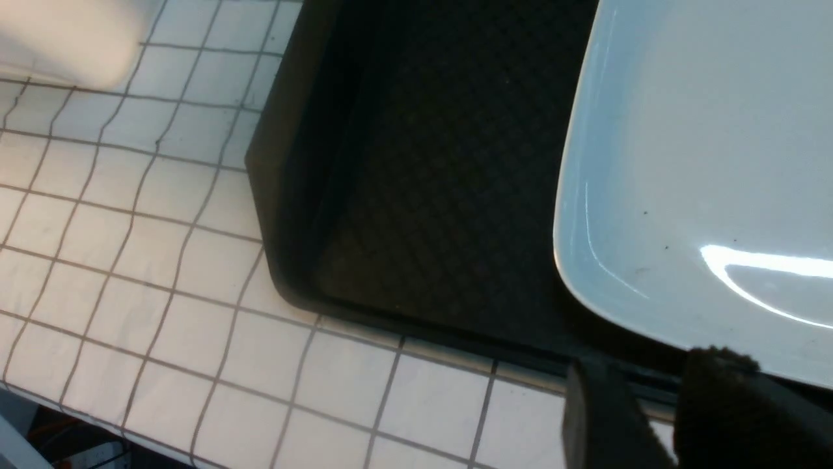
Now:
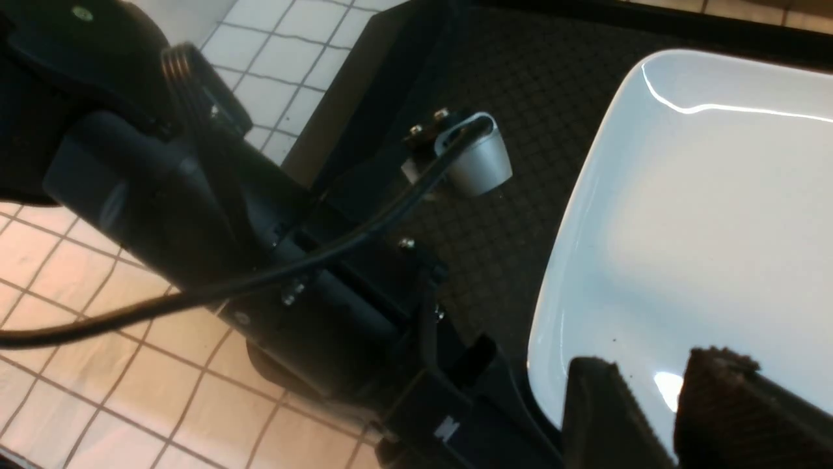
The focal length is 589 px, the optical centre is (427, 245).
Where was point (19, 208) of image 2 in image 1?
[32, 180]
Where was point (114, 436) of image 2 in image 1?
[164, 383]
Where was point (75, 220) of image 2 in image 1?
[86, 182]
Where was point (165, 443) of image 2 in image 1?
[213, 382]
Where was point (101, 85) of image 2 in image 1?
moved
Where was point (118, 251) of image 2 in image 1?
[133, 205]
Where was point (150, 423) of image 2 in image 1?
[195, 366]
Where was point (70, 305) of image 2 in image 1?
[99, 266]
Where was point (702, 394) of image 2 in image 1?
on the gripper
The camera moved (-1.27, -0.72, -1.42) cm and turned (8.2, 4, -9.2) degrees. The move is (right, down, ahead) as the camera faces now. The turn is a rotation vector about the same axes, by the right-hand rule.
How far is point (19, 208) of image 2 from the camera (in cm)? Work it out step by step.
In image 1: (32, 180)
Lens distortion: small
With the camera's turn undone = (32, 180) rotated by (-8.2, -4, 9.2) degrees = (-15, 195)
Shift in x = -15 - 19 = -34 px
Pixels from centre = -15 - 427 = -442 px
Depth = (focal length * move right - pixels from centre * move ahead) / shift = (589 * (-1.27) - (-442) * (-1.42)) / (-34) = (-748.03 - 627.64) / (-34) = -1375.67 / (-34) = 40.5 cm
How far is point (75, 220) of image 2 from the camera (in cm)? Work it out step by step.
In image 1: (86, 182)
Lens distortion: small
With the camera's turn undone = (86, 182) rotated by (-8.2, -4, 9.2) degrees = (42, 207)
Shift in x = 42 - 75 = -33 px
Pixels from centre = 42 - 427 = -385 px
Depth = (focal length * move right - pixels from centre * move ahead) / shift = (589 * (-1.27) - (-385) * (-1.42)) / (-33) = (-748.03 - 546.7) / (-33) = -1294.73 / (-33) = 39.2 cm
